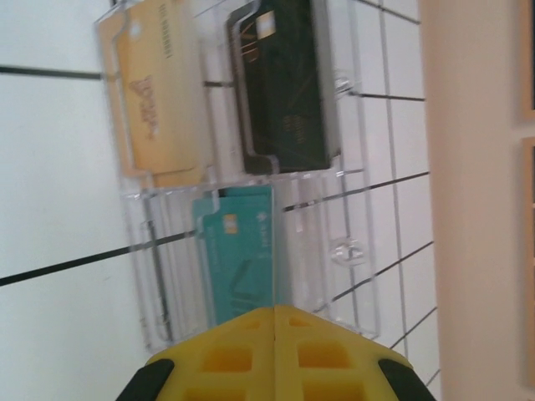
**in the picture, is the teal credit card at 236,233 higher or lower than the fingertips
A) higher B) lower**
A) higher

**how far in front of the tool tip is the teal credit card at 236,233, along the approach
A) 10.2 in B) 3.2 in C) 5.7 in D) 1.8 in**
B) 3.2 in

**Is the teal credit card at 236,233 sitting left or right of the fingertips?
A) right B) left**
B) left

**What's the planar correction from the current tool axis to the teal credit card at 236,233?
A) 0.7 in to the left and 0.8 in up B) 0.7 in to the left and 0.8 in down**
B) 0.7 in to the left and 0.8 in down

